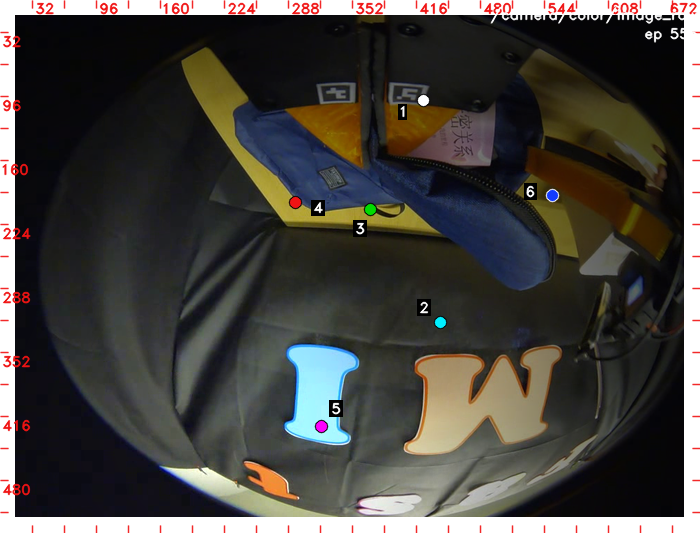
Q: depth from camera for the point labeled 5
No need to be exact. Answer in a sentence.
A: The camera is 39 cm from the point labeled 5.
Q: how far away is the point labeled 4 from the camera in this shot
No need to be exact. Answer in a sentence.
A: The point labeled 4 sits about 49 cm away.
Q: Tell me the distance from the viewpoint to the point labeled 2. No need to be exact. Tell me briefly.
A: Maybe 44 cm.
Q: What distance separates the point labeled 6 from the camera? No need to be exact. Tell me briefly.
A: About 27 cm.
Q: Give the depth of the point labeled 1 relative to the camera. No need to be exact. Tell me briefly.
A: Looks like 6 cm.
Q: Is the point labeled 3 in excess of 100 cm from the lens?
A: no
